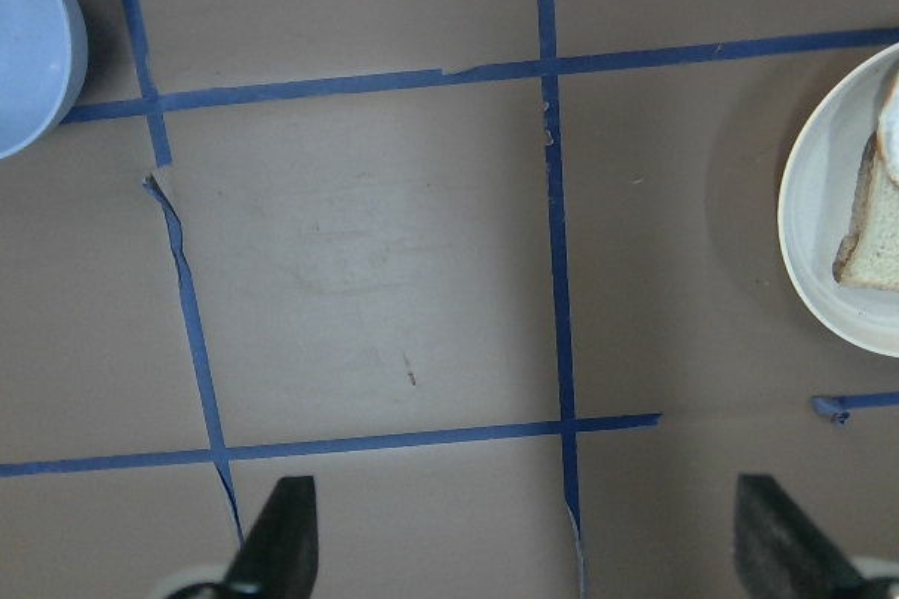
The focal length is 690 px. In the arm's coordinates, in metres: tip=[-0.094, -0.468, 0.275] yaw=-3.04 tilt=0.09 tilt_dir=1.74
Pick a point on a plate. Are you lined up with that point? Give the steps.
Plate: pixel (889, 323)
Going straight down, the gripper lands at: (486, 246)
Offset right in the image ≈ 0.258 m
Offset up in the image ≈ -0.054 m
Image right, in the arm's axes = (cos(yaw), sin(yaw)) = (cos(-3.04), sin(-3.04)) = (-0.995, -0.101)
Image up, in the arm's axes = (-sin(yaw), cos(yaw)) = (0.101, -0.995)
Move = offset right × image right + offset up × image up = 0.258 × (-0.995, -0.101) + (-0.054) × (0.101, -0.995) = (-0.262, 0.028) m
Goal = tip + move = (-0.094, -0.468) + (-0.262, 0.028) = (-0.356, -0.440) m
Length of the move = √((-0.262)² + 0.028²) = 0.263 m
Lined up (within 0.02 m)? 0.263 ≥ 0.02, so no
